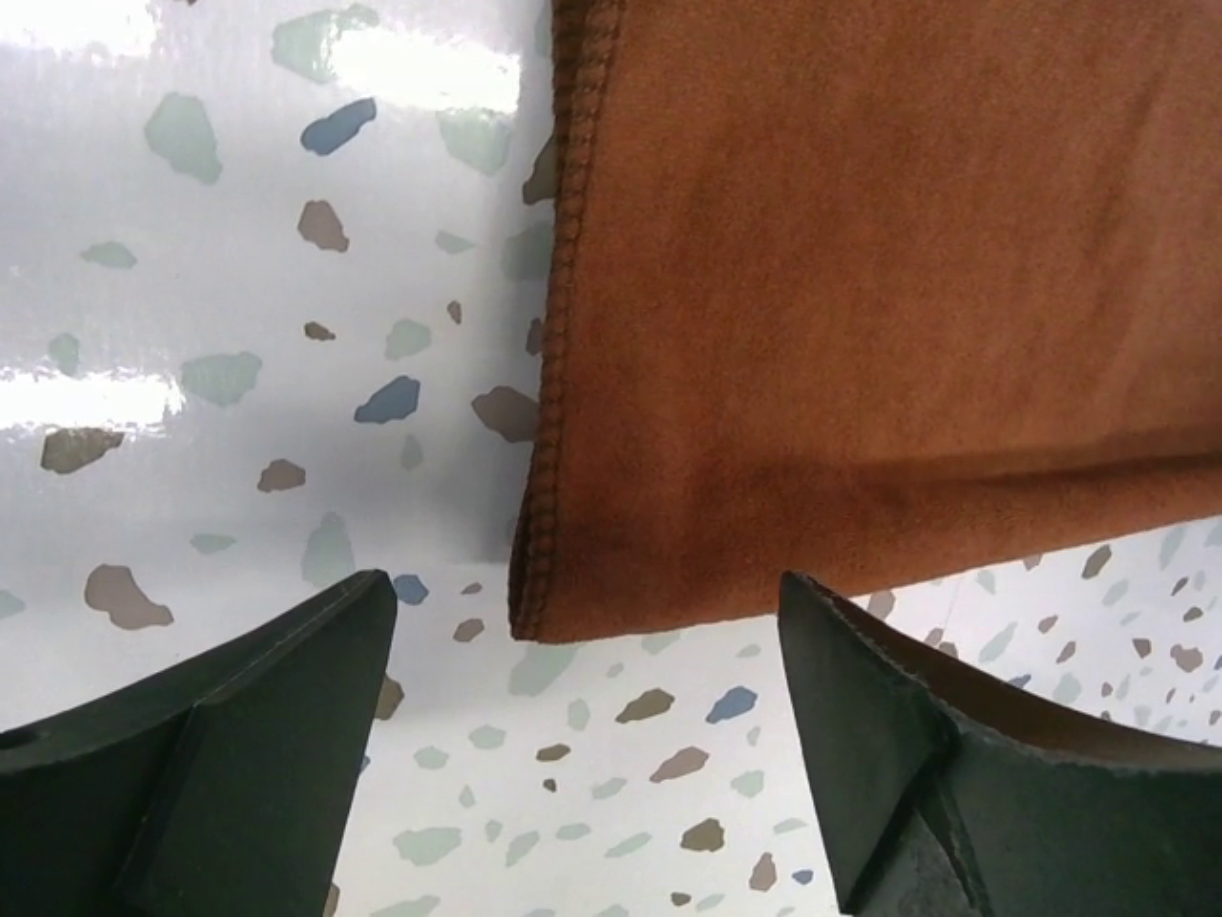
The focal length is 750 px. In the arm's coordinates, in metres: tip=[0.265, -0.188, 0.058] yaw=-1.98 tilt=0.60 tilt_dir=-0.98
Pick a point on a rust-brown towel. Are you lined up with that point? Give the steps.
Rust-brown towel: at (884, 297)
Spot straight below the gripper: (555, 546)
Error right in the image ≈ 0.096 m
Error up in the image ≈ 0.049 m
Image right, in the arm's axes = (cos(yaw), sin(yaw)) = (cos(-1.98), sin(-1.98)) = (-0.398, -0.917)
Image up, in the arm's axes = (-sin(yaw), cos(yaw)) = (0.917, -0.398)
Move = error right * image right + error up * image up = 0.096 * (-0.398, -0.917) + 0.049 * (0.917, -0.398) = (0.007, -0.108) m
Goal = tip + move = (0.265, -0.188) + (0.007, -0.108) = (0.272, -0.296) m
Distance to move = sqrt(0.007^2 + (-0.108)^2) = 0.108 m
Lined up (within 0.02 m)? 0.108 >= 0.02, so no
